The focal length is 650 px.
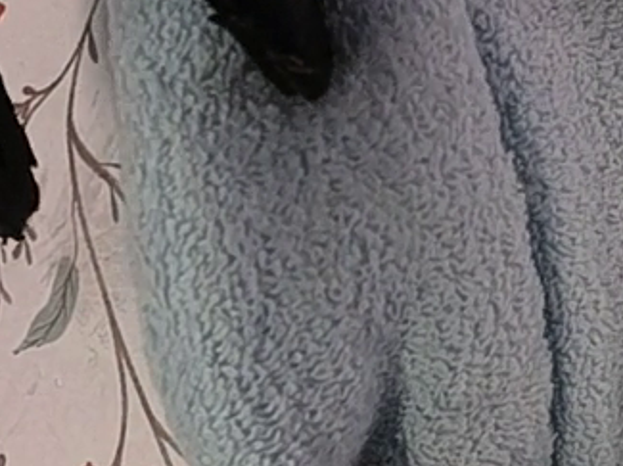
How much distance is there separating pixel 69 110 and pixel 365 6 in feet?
0.306

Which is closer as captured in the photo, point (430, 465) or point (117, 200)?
point (430, 465)

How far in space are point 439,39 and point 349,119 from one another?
1.9 centimetres

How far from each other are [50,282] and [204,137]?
8.0 centimetres

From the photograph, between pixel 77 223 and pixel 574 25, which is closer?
pixel 574 25

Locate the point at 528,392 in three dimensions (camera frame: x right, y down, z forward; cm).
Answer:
(3.3, 2.4, 9.3)

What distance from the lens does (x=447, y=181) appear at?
0.090 m

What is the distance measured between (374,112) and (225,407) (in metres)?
0.044

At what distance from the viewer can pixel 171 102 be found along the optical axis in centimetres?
8.6

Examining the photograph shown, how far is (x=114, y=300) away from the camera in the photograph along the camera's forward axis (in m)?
0.141

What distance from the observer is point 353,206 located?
8.6 centimetres

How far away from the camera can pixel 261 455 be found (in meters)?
0.077

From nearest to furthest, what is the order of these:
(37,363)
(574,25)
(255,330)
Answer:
(255,330) < (574,25) < (37,363)

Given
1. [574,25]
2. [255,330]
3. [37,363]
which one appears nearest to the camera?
[255,330]

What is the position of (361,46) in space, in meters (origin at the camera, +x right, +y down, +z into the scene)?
(0.007, -0.026, 0.089)

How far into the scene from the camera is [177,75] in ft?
0.284

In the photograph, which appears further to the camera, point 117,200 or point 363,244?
point 117,200

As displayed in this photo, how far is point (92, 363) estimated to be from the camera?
0.456 ft

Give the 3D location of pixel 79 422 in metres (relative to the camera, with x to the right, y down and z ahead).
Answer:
(-0.052, 0.043, 0.137)

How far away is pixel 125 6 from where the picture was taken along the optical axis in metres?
0.090

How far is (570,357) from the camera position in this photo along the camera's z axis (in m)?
0.108

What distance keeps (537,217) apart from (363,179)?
0.141ft
